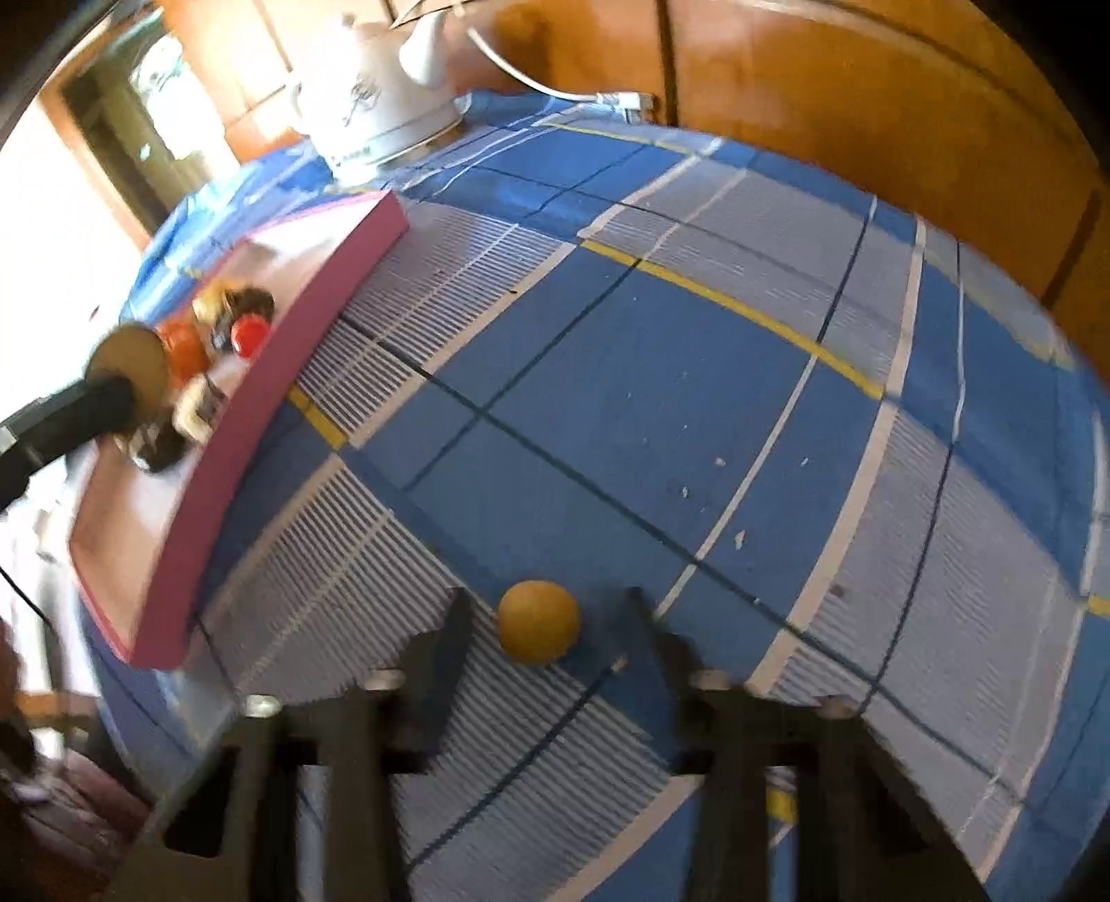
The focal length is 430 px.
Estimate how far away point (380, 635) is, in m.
0.131
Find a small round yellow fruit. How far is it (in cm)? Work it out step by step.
Position in the image: (538, 615)
Opposite edges: (498, 623), (579, 623)
Size in pixels = 579 - 498 = 81 px
Real size ≈ 2.2 cm
Depth = focal length * real size / size in pixels = 430 * 2.2 / 81 = 11.7 cm
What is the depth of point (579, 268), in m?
0.192
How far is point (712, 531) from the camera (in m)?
0.131
